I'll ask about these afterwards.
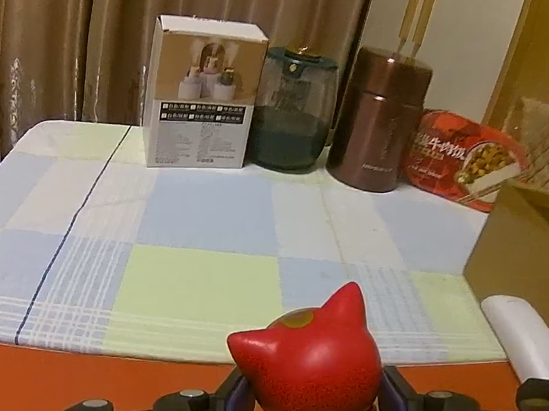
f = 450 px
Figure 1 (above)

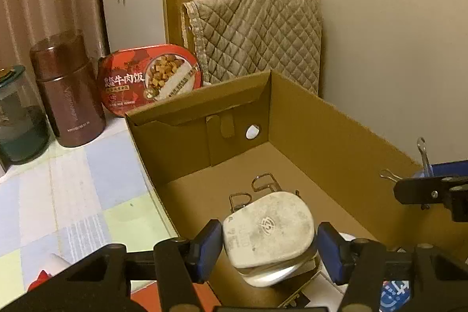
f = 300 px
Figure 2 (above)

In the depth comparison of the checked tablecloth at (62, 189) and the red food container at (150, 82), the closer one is the checked tablecloth.
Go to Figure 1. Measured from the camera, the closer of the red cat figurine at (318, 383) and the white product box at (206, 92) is the red cat figurine.
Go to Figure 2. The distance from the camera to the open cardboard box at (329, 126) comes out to 349 millimetres.
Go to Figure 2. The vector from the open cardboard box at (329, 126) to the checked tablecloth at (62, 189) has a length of 406 millimetres.
